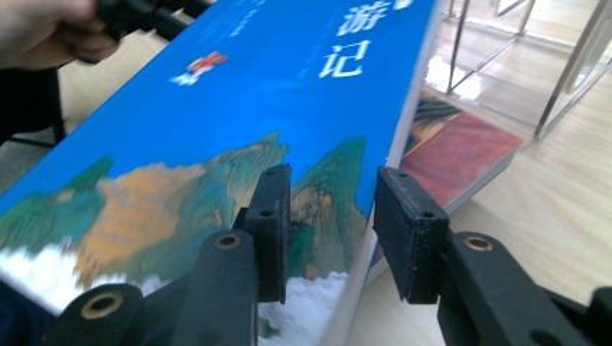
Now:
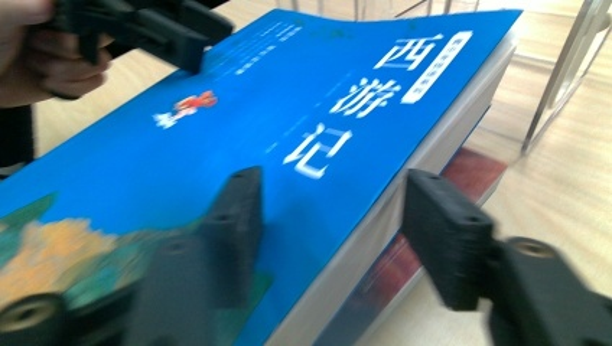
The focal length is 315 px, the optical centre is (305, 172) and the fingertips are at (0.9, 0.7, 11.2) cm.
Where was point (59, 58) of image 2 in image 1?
[87, 32]
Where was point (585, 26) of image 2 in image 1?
[609, 7]
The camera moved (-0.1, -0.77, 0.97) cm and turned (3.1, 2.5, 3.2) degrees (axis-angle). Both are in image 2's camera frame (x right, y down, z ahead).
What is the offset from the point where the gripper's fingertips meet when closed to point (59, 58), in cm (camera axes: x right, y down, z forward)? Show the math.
In image 1: (87, 32)
Lens distortion: small
Corrected for the turn = (87, 32) rotated by (-3.1, -2.5, -3.2) degrees = (64, 61)
Parallax in x = 64 − 59 = 5 px, too small to triangulate
Depth ≈ 21.5 cm
Right of the camera ≈ -17.0 cm
Down from the camera ≈ -7.9 cm
From the fingertips = (right, down, depth) − fingertips = (-17.0, -7.9, 21.5) − (0.9, 0.7, 11.2) = (-17.9, -8.6, 10.3) cm
Would closing now pinch that exact spot? no
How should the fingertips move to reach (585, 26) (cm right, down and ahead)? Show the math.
In image 1: (609, 7)
Lens distortion: small, but the parallax is too slight for a reliable depth
Depth ≈ 16.0 cm
Right of the camera = (x − centre x) × depth / focal length = (585 − 305) × 16.0 / 315 = 14.2 cm
Down from the camera = (y − centre y) × depth / focal length = (26 − 172) × 16.0 / 315 = -7.4 cm
From the fingertips = (right, down, depth) − fingertips = (14.2, -7.4, 16.0) − (0.9, 0.7, 11.2) = (13.3, -8.1, 4.8) cm
Would closing now pinch that exact spot? no
